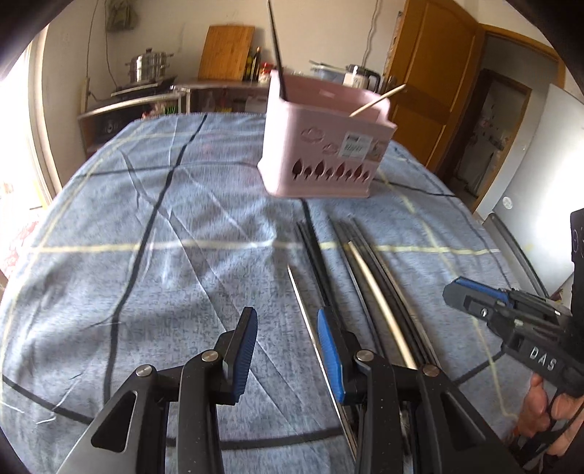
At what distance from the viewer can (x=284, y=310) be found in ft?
0.52

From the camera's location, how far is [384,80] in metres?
0.99

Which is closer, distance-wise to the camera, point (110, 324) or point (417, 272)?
point (110, 324)

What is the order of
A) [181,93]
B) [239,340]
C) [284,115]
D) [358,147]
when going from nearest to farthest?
[239,340], [284,115], [358,147], [181,93]

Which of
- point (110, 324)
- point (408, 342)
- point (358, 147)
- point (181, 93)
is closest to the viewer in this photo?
point (110, 324)

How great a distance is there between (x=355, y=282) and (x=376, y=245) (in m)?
0.06

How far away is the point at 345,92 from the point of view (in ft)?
0.82

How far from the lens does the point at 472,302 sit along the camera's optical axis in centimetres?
11.7

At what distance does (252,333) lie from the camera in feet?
0.34

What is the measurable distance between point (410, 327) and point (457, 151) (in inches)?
134.19

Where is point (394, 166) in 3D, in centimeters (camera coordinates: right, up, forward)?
(21.9, 18.4, 40.6)

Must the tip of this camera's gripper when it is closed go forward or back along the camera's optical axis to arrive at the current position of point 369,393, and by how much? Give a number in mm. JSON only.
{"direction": "back", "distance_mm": 72}

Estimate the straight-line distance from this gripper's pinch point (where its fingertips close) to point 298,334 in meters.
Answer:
0.03

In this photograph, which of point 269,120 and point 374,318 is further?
point 269,120

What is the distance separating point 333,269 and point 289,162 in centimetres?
12.5

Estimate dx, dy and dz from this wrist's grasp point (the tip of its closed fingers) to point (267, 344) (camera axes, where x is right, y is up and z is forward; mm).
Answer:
(-14, -24, 10)

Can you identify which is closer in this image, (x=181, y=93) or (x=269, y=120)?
(x=269, y=120)

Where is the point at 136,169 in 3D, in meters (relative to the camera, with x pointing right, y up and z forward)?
(-0.219, 0.123, 0.250)

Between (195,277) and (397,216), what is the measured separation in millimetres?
253

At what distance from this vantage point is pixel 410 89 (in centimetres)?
101.2

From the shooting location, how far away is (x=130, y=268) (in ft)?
0.51

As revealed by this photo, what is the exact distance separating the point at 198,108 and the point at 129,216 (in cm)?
139.5

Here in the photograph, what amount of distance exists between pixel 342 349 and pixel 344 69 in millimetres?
1539

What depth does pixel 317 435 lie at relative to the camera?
103 millimetres

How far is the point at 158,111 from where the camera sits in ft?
2.99

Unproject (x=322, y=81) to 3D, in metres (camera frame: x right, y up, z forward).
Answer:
(0.045, 0.235, 0.233)

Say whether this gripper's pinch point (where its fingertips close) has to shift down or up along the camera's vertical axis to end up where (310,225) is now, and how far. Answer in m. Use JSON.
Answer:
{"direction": "up", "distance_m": 0.065}
